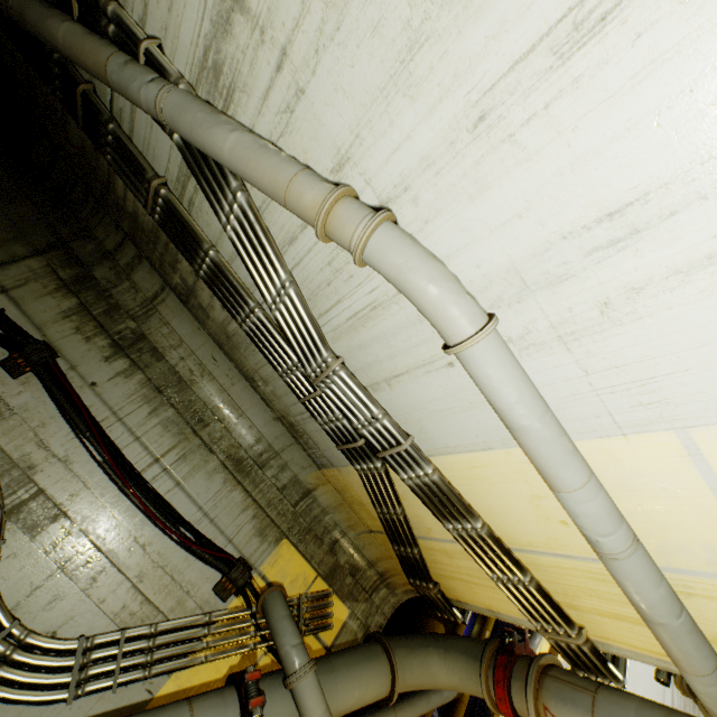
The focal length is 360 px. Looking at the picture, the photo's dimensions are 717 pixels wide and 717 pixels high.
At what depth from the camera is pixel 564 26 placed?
120cm

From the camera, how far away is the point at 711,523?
1867 millimetres

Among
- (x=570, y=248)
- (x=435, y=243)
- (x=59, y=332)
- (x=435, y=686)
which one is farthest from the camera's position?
(x=435, y=686)

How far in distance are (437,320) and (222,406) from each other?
10.9ft

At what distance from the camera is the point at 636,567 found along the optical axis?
200cm

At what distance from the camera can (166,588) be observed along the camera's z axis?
355 cm

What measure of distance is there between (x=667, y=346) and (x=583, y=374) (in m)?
0.36

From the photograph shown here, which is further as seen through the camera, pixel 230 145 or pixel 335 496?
pixel 335 496

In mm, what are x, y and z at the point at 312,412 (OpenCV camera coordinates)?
(-451, 527, 3477)

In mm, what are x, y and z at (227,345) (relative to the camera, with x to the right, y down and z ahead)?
(-1448, -143, 3979)

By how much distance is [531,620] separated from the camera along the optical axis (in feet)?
10.4

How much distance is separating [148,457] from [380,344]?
290 cm

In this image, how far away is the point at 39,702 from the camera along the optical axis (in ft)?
9.27

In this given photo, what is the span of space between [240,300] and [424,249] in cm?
190

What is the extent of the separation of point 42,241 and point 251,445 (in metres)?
3.14

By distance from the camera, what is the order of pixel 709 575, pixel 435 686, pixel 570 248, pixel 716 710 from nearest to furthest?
pixel 570 248 < pixel 709 575 < pixel 716 710 < pixel 435 686

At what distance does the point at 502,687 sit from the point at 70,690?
381cm

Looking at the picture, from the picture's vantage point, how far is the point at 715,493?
1771 millimetres

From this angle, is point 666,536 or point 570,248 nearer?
point 570,248

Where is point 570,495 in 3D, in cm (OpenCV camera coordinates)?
(115, 75, 195)

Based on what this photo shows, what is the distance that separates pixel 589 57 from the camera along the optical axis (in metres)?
1.21

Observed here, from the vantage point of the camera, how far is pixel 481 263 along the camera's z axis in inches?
71.4

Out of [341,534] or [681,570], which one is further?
[341,534]
